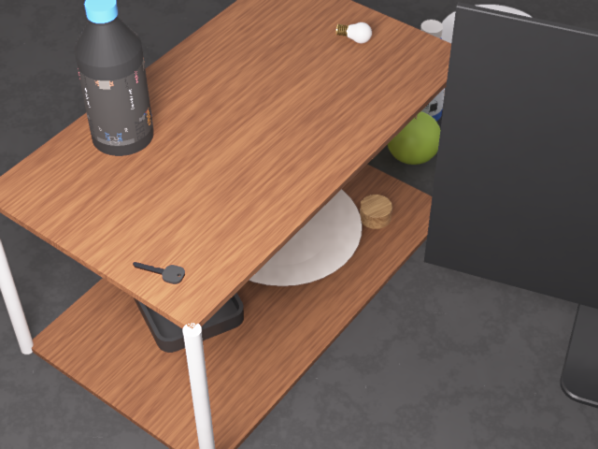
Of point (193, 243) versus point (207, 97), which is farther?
point (207, 97)

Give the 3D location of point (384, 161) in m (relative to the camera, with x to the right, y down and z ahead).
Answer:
(0.121, -0.090, 1.497)

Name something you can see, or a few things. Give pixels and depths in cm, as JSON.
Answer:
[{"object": "cylinder", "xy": [376, 211], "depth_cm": 138.5}, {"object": "bottle", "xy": [113, 81], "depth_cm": 104.5}]

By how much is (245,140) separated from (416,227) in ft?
1.158

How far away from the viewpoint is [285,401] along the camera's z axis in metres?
1.223

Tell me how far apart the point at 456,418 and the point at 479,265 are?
180mm

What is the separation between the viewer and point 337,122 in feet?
3.784

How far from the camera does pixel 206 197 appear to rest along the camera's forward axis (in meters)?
1.075

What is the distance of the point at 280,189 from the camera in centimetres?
108.3

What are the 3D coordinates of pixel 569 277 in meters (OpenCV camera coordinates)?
(0.307, 0.060, 1.197)

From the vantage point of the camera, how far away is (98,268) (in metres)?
1.011

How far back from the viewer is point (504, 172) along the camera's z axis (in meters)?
1.121

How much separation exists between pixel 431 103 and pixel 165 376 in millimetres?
571

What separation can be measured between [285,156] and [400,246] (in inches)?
12.39

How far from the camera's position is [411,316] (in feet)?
4.289

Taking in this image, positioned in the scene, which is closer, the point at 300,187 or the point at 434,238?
the point at 300,187

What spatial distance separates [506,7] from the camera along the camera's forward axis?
171.7 cm

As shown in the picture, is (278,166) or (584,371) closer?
(278,166)
